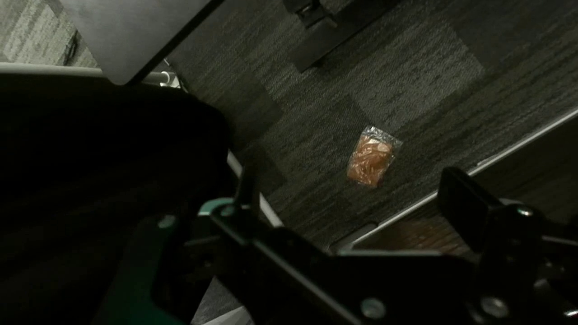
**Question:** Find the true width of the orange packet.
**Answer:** 4.9 inches

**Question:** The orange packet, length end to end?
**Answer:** 7.5 inches

